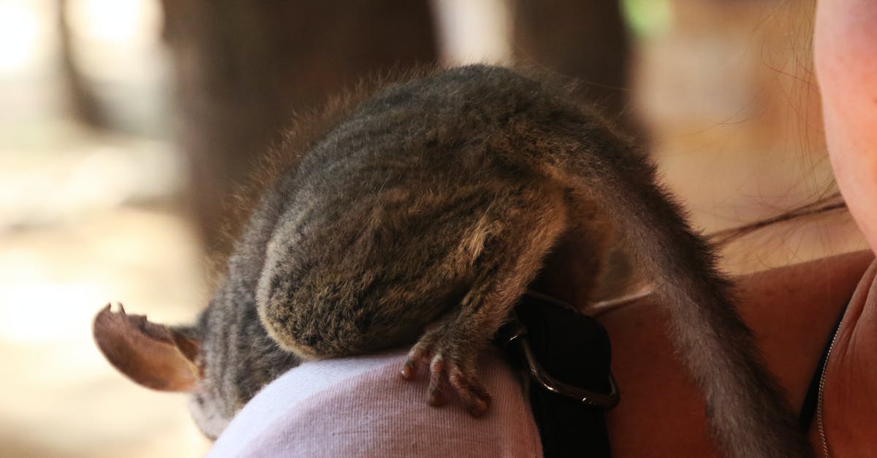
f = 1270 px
Estimate the distance between the camera and the metal clasp at (547, 379). Answer in m. Answer in a sentence.
The metal clasp at (547, 379) appears at a camera distance of 0.412 metres.
Could you estimate how far the point at (394, 304) is from the camera in m? Answer in a sentence.
The camera depth at the point at (394, 304) is 0.454 metres.
Does the point at (870, 383) or the point at (242, 361) sit farther from the camera? Answer in a sentence.
Of the point at (870, 383) and the point at (242, 361), the one farther from the camera is the point at (242, 361).
Judge whether the point at (293, 270) lies more than 0.19 metres away from the camera. (yes/no)
yes
I need the actual distance from the point at (293, 270) to the metal clasp at (547, 379), not the on-screen one. Answer in m. Answer in a sentence.
distance from the point at (293, 270) to the metal clasp at (547, 379) is roughly 0.112 metres
